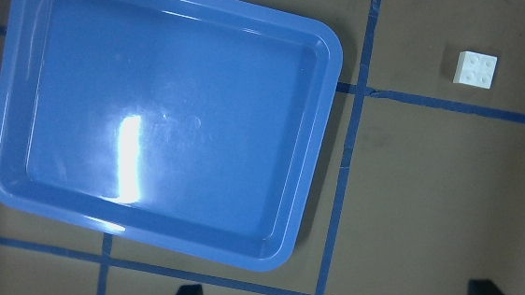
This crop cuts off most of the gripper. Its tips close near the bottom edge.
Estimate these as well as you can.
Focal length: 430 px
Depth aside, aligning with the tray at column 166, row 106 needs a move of 0.158 m left and 0.054 m up.
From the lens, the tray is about 0.469 m away.
